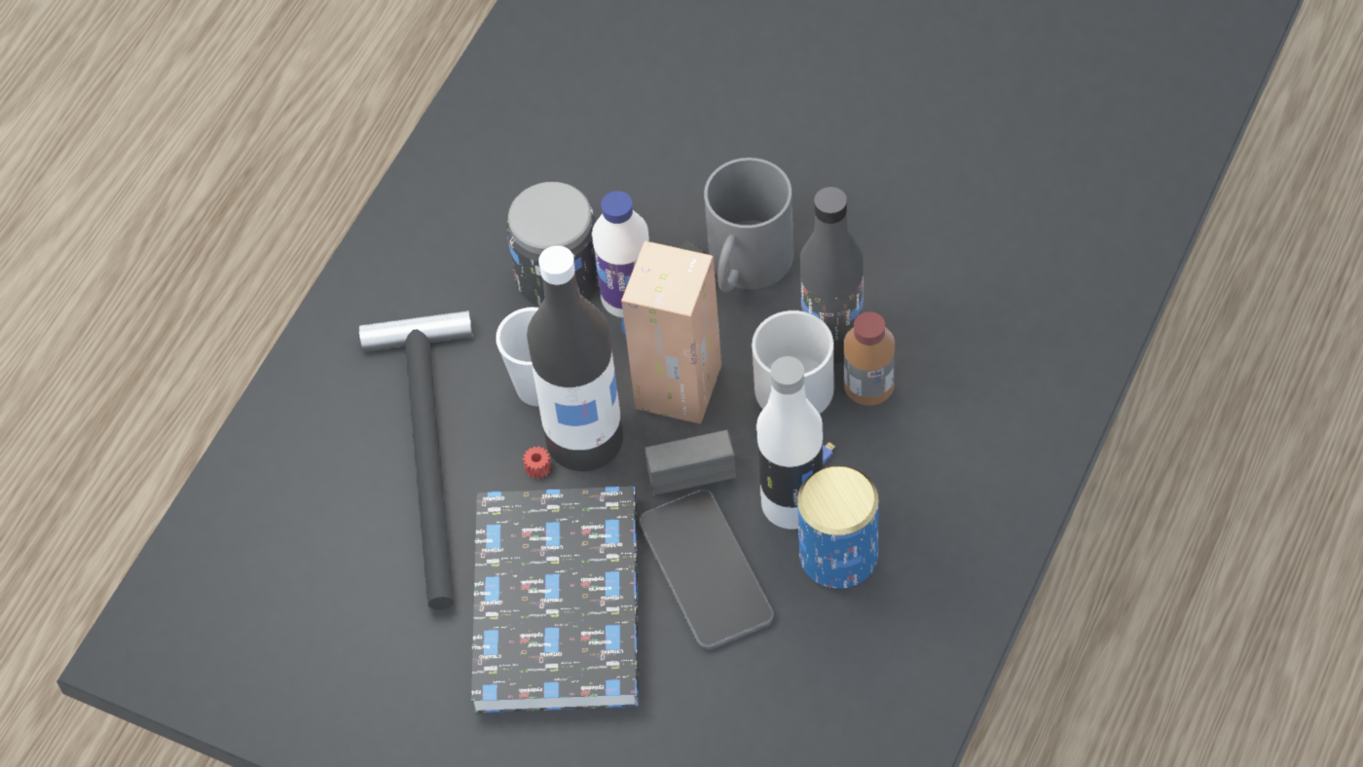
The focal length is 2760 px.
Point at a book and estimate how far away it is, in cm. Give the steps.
Pixel: (555, 600)
Edge pixels: (474, 600), (637, 598)
Apparent size = √((637 - 474)² + (600 - 598)²) = 163 px
Real size ≈ 15.3 cm
Distance = focal length × real size / apparent size = 2760 × 15.3 / 163 = 259.1 cm
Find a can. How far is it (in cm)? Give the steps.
Pixel: (838, 527)
Edge pixels: (798, 527), (877, 527)
Apparent size = 877 - 798 = 79 px
Real size ≈ 7.2 cm
Distance = focal length × real size / apparent size = 2760 × 7.2 / 79 = 251.5 cm
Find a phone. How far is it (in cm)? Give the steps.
Pixel: (706, 569)
Edge pixels: (670, 586), (742, 551)
Apparent size = √((742 - 670)² + (586 - 551)²) = 80 px
Real size ≈ 7.6 cm
Distance = focal length × real size / apparent size = 2760 × 7.6 / 80 = 262.2 cm
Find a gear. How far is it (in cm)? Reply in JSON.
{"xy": [536, 462], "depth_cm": 267.2}
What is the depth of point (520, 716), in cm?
254.6
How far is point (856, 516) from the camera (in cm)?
251.6
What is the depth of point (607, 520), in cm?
262.6
